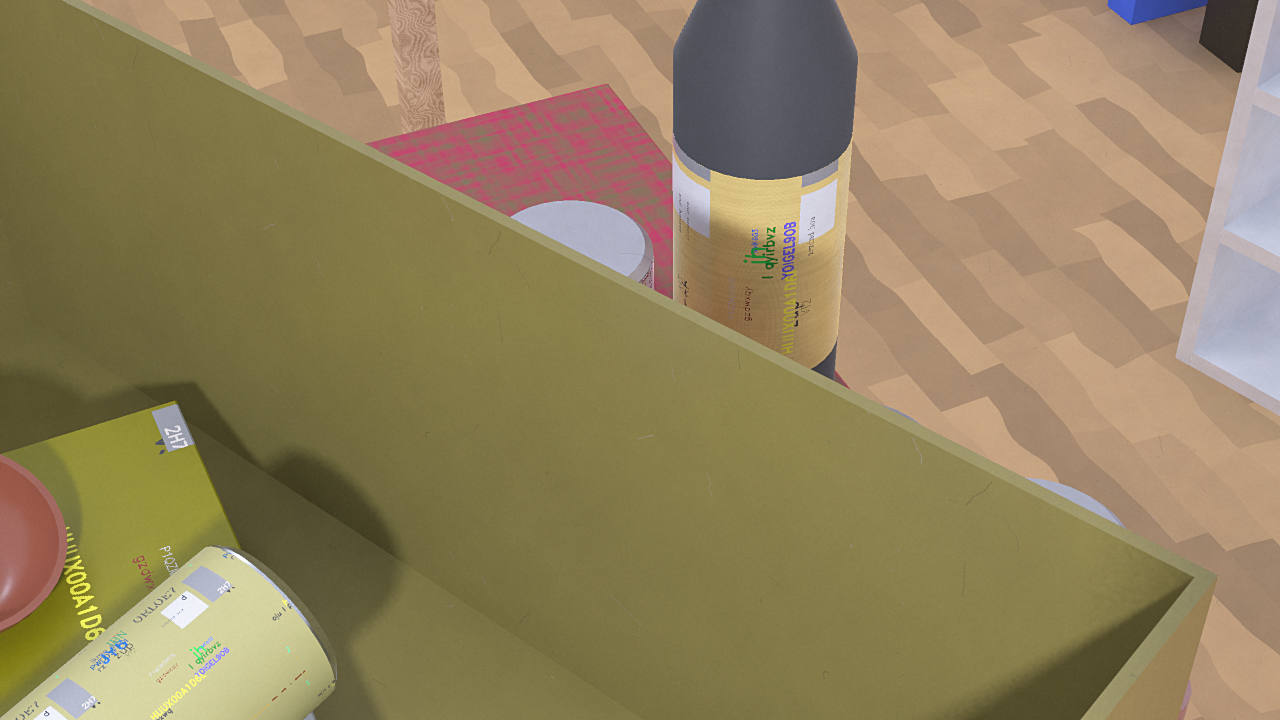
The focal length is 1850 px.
<question>Does the spot at (1248, 441) or the spot at (121, 237) sit farther from the camera?
A. the spot at (1248, 441) B. the spot at (121, 237)</question>
<answer>A</answer>
<question>Can you tell how far the spot at (345, 412) is from the camera?
A. 76cm B. 125cm</question>
<answer>A</answer>
<question>What's the z-distance of the spot at (316, 609) from the camera?
A. 78cm B. 135cm</question>
<answer>A</answer>
<question>What's the distance to the spot at (749, 177) from the camera position?
A. 37cm B. 75cm C. 18cm</question>
<answer>B</answer>
<question>What's the as-the-crow-flies distance from the spot at (749, 177) to the spot at (145, 555)?
A. 50cm B. 16cm C. 28cm</question>
<answer>C</answer>
<question>Checking: how far is the spot at (254, 343) from my camera right now?
A. 78cm B. 158cm</question>
<answer>A</answer>
